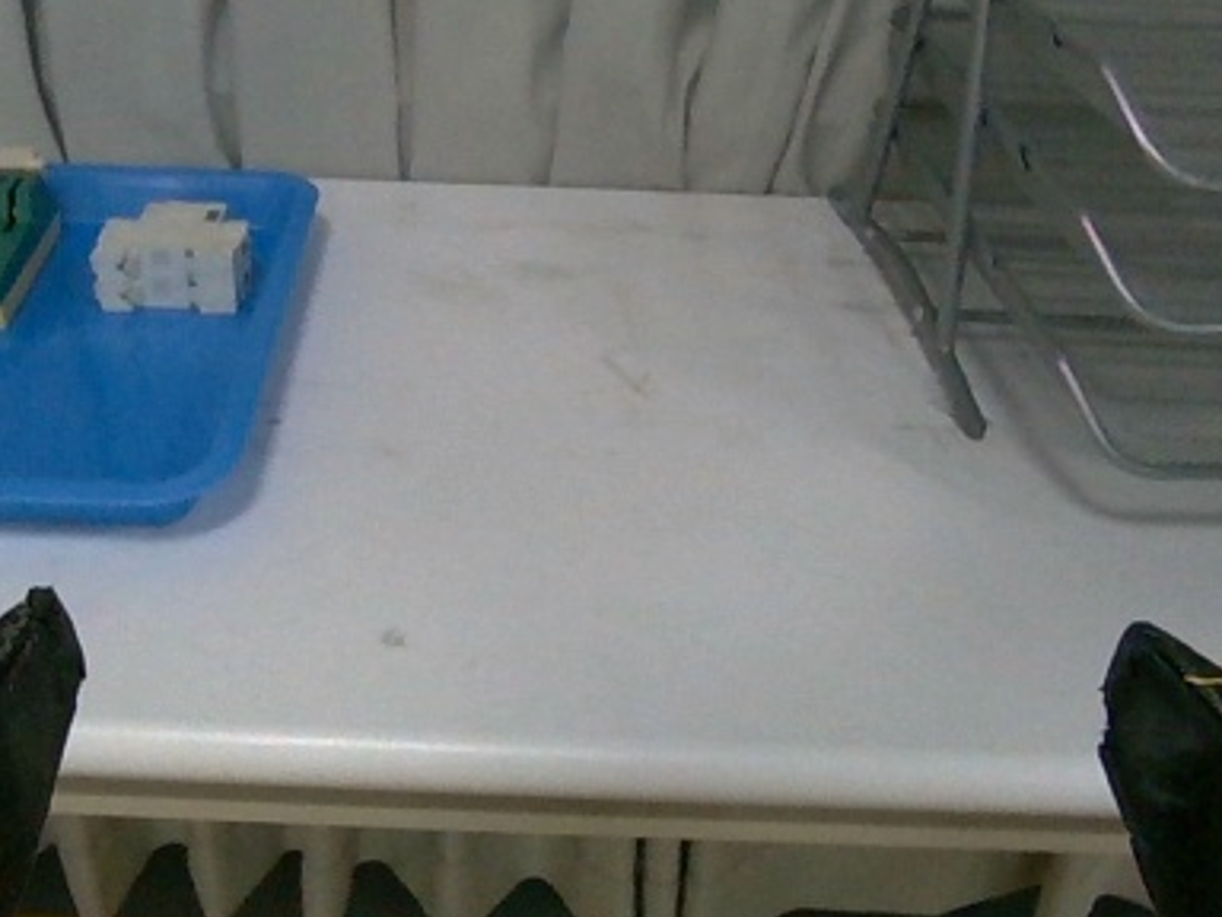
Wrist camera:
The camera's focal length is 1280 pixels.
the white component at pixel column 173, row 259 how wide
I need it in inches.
3.1in.

